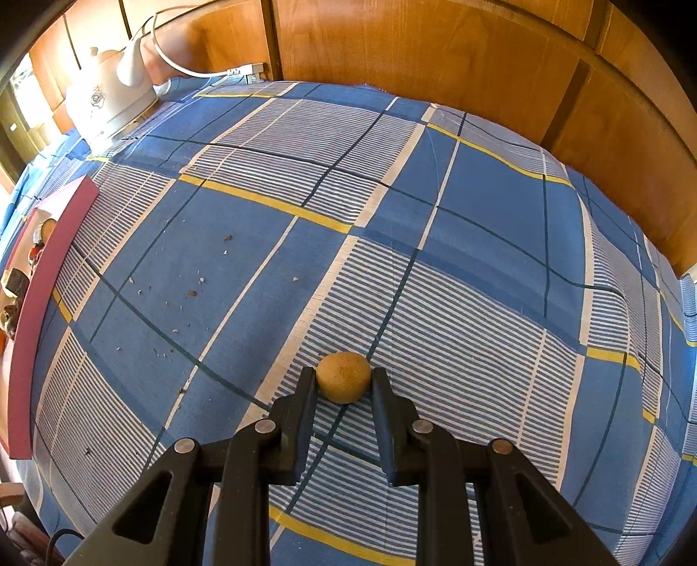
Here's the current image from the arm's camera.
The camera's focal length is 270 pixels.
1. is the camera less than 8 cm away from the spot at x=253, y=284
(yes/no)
No.
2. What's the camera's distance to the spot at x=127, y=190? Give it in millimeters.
That's 185 mm.
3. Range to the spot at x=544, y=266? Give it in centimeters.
15.0 cm or so.
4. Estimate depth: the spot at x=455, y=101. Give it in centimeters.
Somewhere near 23.5 cm.
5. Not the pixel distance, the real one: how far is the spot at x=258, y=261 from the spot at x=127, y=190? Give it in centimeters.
Approximately 19.1 cm.
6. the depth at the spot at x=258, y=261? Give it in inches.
Looks like 5.9 in.
